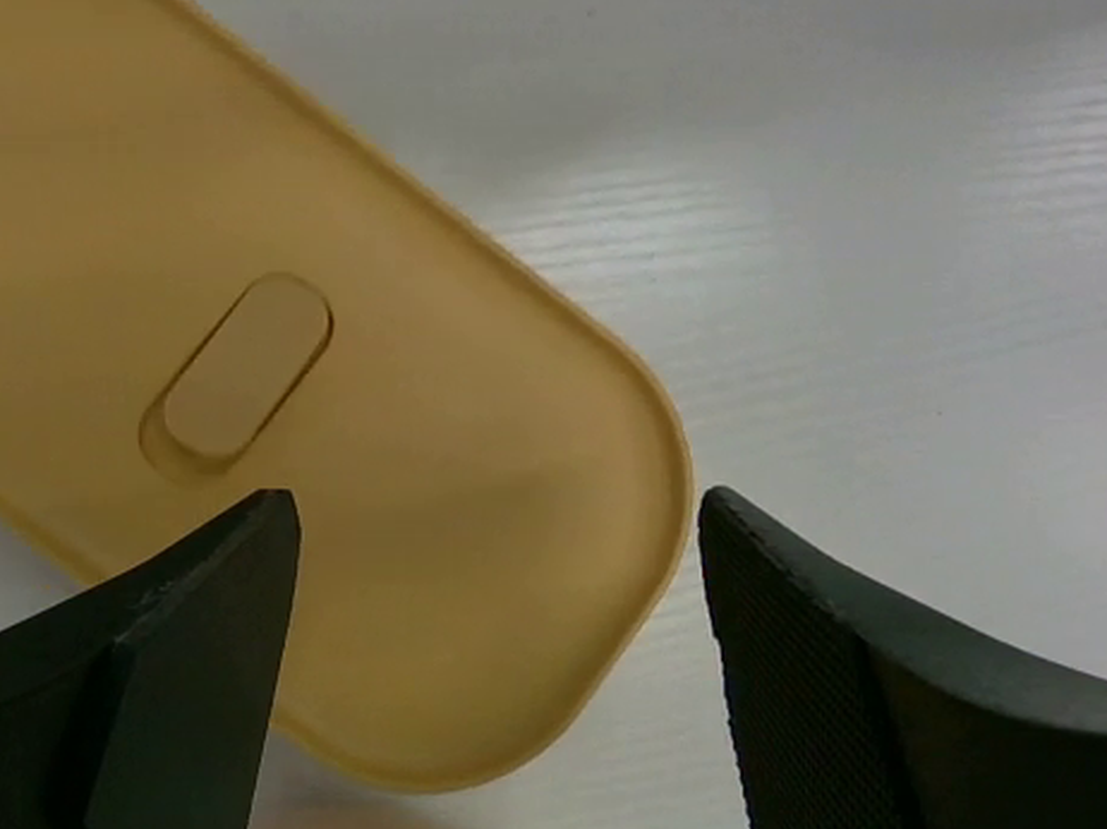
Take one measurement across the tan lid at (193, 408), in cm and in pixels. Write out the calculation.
Physical size ~ 10.1 cm
Edge pixels: (72, 571), (380, 158)
Apparent size = sqrt((380 - 72)**2 + (571 - 158)**2) = 515 px
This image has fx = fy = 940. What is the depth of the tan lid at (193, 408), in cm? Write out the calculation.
Depth = focal length * physical size / apparent size = 940 * 10.1 / 515 = 18.4 cm
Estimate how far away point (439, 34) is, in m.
0.249
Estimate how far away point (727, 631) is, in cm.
13.3
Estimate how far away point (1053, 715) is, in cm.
6.3
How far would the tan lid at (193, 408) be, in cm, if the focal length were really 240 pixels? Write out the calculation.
Depth = focal length * physical size / apparent size = 240 * 10.1 / 515 = 4.7 cm
